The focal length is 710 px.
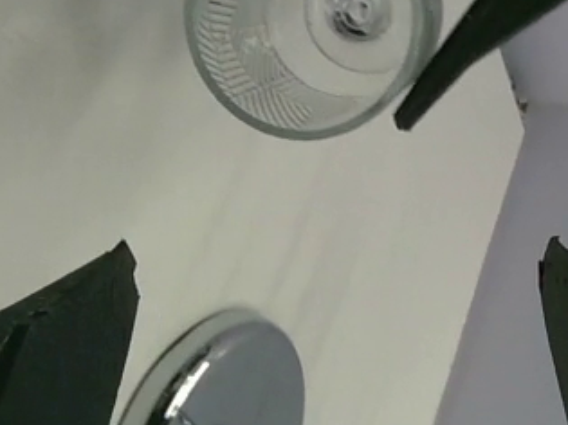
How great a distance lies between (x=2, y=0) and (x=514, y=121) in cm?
64.3

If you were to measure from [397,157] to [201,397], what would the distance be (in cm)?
26.7

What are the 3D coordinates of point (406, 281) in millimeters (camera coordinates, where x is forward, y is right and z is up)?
(612, 107, -60)

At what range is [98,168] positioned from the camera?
12.63 inches

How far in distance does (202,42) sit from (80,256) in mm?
149

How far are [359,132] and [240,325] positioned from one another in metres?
0.18

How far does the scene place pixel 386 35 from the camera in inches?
8.67

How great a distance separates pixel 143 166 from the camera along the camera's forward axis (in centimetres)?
34.2

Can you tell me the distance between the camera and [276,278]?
1.466ft

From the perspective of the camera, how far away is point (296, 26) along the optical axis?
9.03 inches

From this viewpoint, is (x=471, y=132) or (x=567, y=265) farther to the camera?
(x=471, y=132)

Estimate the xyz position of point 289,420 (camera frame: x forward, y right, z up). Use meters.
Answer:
(0.444, 0.004, -0.128)

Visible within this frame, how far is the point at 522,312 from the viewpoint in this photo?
747 millimetres

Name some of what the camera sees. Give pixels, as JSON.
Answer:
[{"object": "glass", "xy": [314, 11]}]

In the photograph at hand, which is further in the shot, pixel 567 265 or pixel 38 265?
pixel 38 265

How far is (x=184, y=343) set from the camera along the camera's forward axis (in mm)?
379

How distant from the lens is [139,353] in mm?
362

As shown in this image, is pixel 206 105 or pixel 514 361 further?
pixel 514 361
